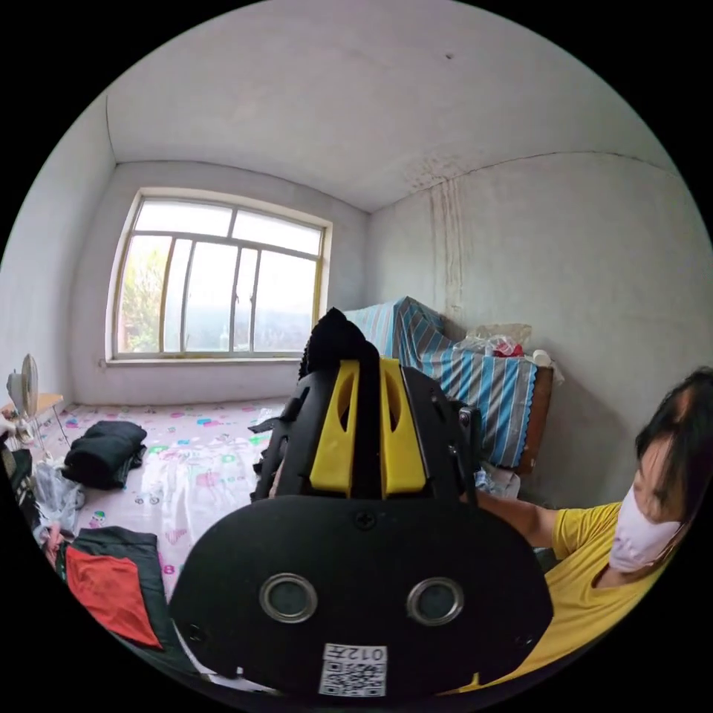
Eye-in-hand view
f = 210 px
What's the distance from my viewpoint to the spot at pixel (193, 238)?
Roughly 184 centimetres.
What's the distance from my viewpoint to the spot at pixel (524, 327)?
Roughly 140 centimetres.
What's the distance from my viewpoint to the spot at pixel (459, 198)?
Roughly 187 centimetres.
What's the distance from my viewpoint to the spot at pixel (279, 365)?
Roughly 257 centimetres.
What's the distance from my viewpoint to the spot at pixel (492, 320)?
Roughly 178 centimetres.
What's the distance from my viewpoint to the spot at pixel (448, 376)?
Roughly 145 centimetres.
